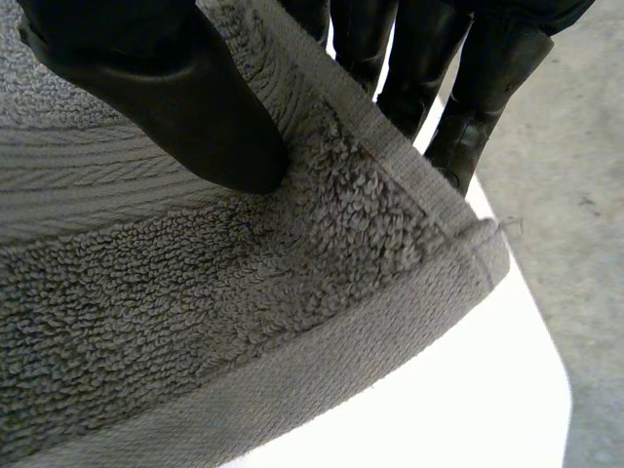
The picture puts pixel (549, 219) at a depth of 51 cm.
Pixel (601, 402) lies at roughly 52 cm from the camera.
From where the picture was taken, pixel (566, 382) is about 52 cm away.
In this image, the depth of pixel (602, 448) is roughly 53 cm.
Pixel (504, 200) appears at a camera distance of 53 cm.
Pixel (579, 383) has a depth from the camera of 53 cm.
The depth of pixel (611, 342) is 49 cm.
